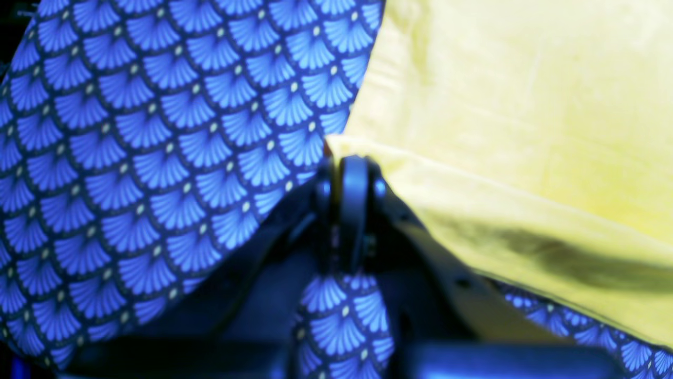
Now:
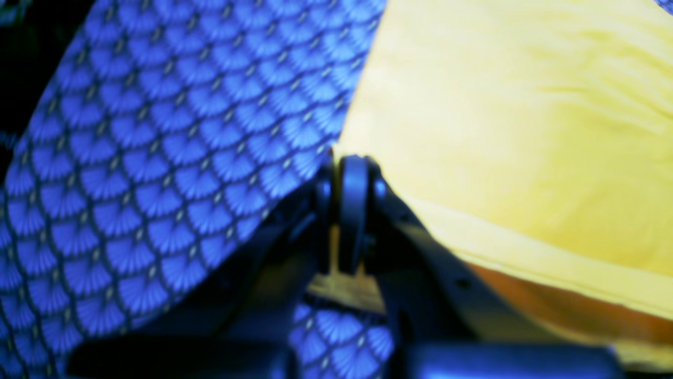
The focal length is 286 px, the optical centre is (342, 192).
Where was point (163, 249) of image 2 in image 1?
[205, 68]
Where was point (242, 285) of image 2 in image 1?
on the gripper
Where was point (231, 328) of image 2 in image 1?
on the gripper
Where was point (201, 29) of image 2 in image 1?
out of view
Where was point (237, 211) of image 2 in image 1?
[285, 28]
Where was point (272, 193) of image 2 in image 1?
[323, 9]
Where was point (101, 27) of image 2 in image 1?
out of view
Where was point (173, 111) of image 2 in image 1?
out of view
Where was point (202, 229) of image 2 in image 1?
[246, 47]
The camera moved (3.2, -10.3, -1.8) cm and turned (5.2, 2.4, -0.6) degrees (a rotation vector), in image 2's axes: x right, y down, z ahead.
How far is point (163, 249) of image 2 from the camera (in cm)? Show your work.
Match in image 1: (205, 68)
Lens distortion: small
Corrected for the turn = (205, 68) rotated by (-5.2, -2.4, 0.6) degrees = (196, 94)
Shift in y = 94 - 249 = -155 px
Pixels from centre = 94 - 192 = -98 px
Depth = (focal length × move down - pixels from centre × move ahead) / shift = (286 × (-10.3) - (-98) × (-1.8)) / (-155) = (-2945.8 - 176.4) / (-155) = -3122.2 / (-155) = 20.1 cm
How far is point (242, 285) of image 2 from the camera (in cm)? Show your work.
Match in image 1: it moves with the camera, so can't triangulate
Estimated depth ≈ 6.0 cm
